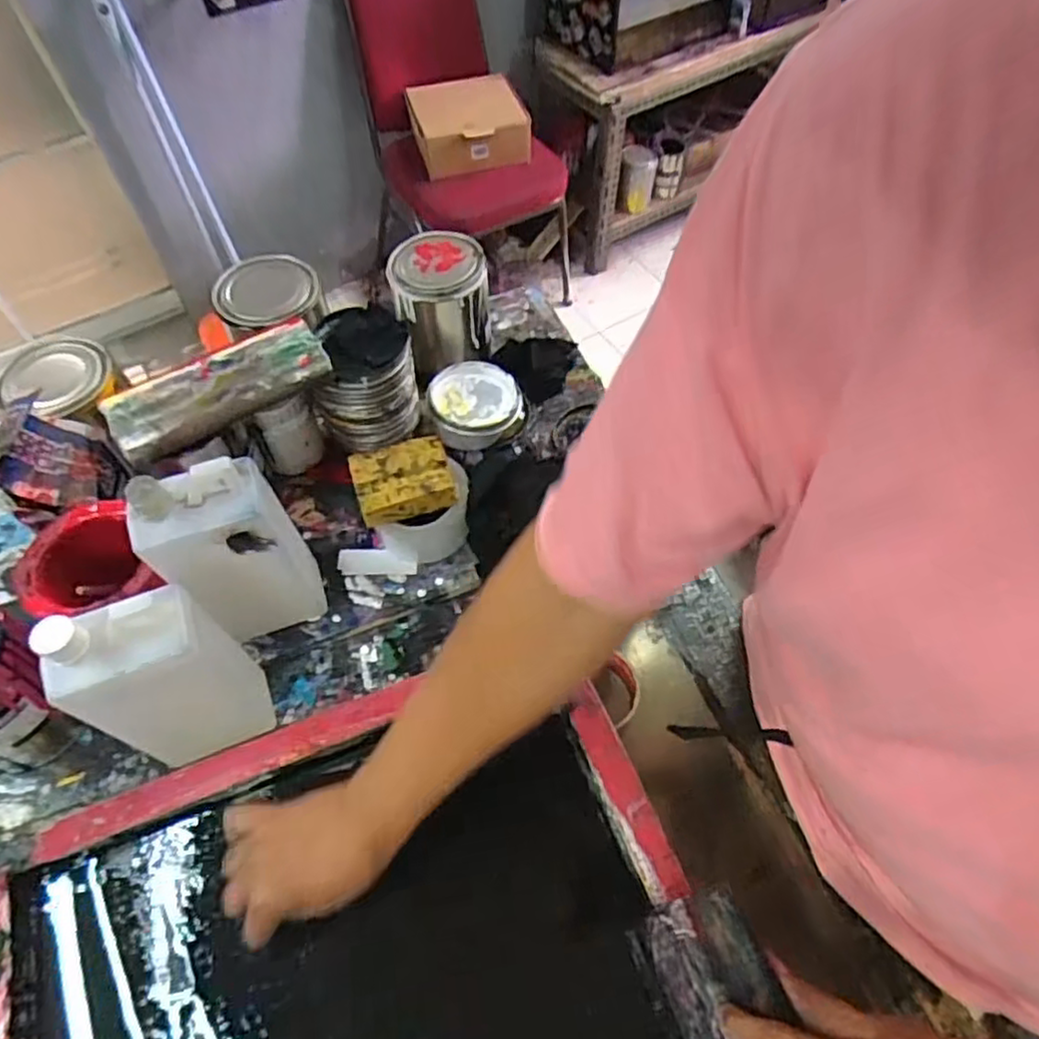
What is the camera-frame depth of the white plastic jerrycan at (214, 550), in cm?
56.9
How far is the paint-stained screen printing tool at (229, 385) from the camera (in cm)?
62.3
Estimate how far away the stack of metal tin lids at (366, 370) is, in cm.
71.3
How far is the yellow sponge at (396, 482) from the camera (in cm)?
66.4
